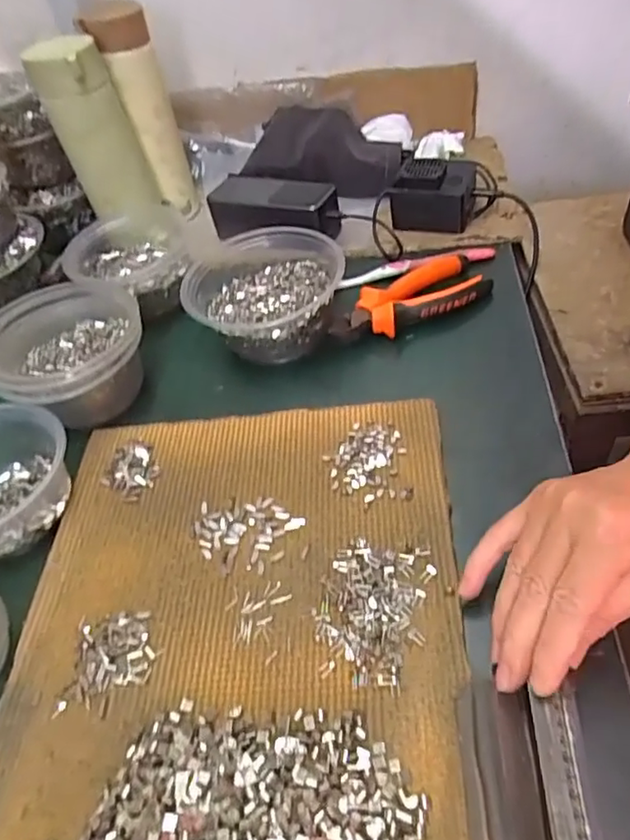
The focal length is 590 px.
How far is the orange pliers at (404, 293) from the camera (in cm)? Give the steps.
Opposite edges: (330, 323), (490, 279)
True size across the view: about 14.8 cm
Size in the image = sqrt((490 - 330)^2 + (323 - 279)^2) = 166 px
Depth = focal length * true size / size in the image = 590 * 14.8 / 166 = 52.6 cm
